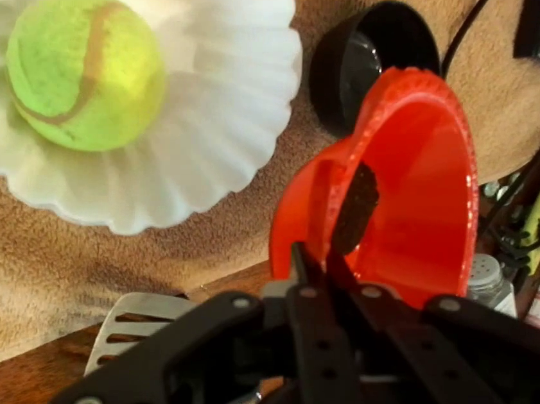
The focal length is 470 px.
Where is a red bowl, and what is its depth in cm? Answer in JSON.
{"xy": [411, 142], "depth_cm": 20.9}
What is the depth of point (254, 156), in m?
0.239
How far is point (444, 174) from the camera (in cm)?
21.4
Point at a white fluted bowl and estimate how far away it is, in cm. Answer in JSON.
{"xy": [134, 188], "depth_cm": 22.4}
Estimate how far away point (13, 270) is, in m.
0.233
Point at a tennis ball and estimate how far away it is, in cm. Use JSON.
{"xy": [85, 65], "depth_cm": 17.7}
